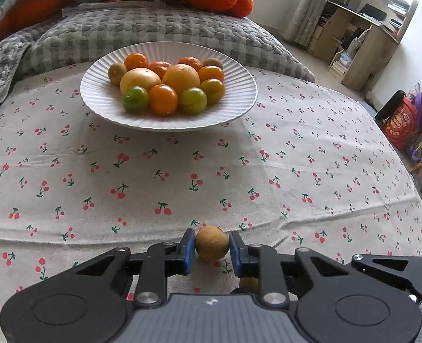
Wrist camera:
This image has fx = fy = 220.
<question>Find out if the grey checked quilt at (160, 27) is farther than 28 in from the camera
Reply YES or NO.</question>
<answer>NO</answer>
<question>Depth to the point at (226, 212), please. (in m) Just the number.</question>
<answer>0.187</answer>
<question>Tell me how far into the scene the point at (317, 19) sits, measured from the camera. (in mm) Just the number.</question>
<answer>1621</answer>
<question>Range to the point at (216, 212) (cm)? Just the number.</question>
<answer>18.5</answer>
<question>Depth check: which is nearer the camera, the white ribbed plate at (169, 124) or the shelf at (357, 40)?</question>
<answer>white ribbed plate</answer>
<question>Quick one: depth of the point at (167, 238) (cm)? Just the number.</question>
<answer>16.2</answer>
